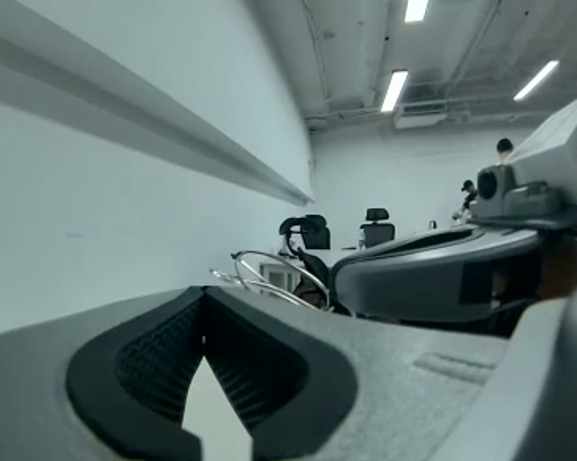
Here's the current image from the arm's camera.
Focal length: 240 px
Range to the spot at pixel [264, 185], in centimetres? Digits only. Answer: 208.0
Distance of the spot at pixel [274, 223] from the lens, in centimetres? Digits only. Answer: 236.0
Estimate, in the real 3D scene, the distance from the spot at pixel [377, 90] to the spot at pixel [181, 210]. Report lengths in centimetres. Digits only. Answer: 400.9
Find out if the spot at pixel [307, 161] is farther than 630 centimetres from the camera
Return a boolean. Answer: false
